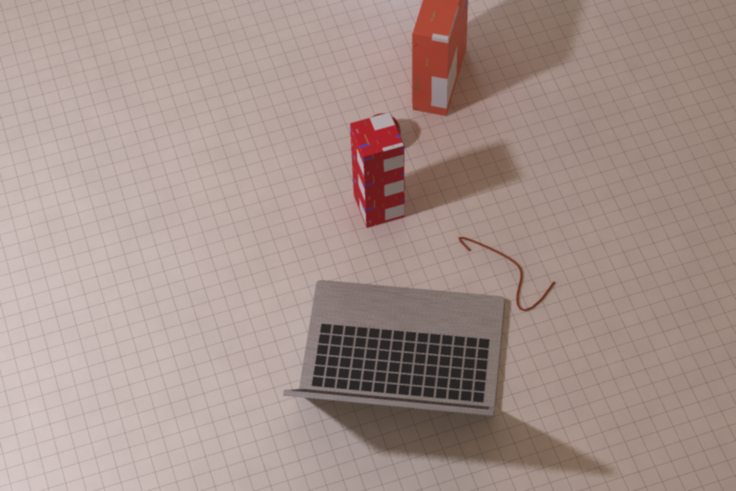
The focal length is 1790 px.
lens-to-laptop at (403, 347) distance (centimeters): 278
camera range to the box at (438, 53) (centimeters): 290
d(point (244, 403), the laptop at (403, 347)) (centimeters): 26
point (437, 341) observed depth (centimeters): 278
